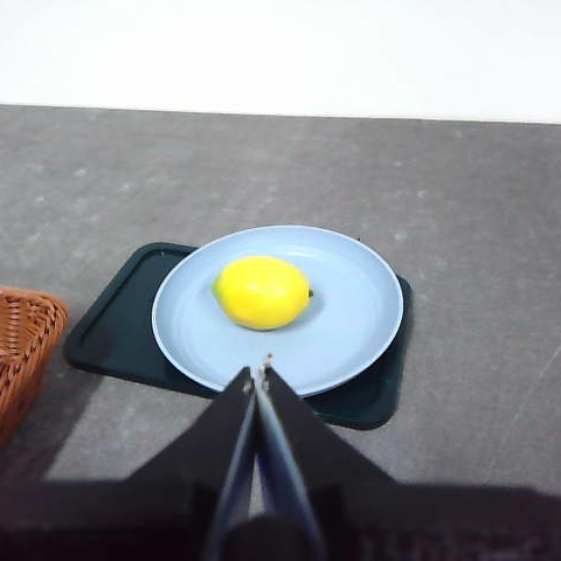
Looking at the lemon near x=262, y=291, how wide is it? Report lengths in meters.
0.068 m
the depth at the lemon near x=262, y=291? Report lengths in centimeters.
39.3 cm
